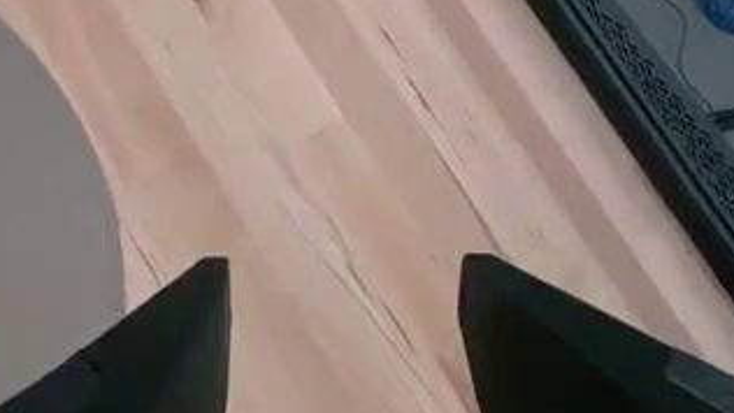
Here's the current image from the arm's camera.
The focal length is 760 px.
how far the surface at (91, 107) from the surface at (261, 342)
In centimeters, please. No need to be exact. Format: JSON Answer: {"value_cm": 14}
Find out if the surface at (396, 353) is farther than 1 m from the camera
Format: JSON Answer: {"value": false}
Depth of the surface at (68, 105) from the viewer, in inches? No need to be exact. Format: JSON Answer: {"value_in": 14}
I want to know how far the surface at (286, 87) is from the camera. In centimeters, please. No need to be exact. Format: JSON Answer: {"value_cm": 41}
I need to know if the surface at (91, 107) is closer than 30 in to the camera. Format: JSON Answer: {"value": true}
